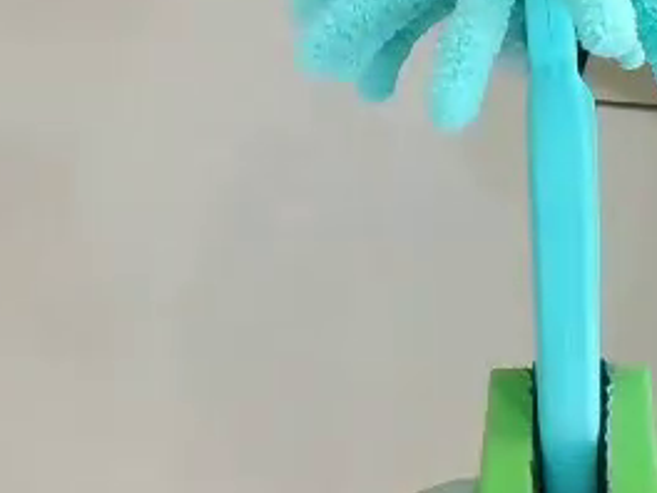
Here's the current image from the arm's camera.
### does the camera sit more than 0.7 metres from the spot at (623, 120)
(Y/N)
N

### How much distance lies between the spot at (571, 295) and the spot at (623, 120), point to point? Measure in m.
~0.458 metres

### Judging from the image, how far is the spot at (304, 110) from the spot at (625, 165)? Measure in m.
~0.222 metres

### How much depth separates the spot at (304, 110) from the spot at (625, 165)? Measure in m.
~0.089 metres

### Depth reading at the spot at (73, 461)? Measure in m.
~0.452 metres

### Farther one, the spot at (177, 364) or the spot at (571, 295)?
The spot at (177, 364)

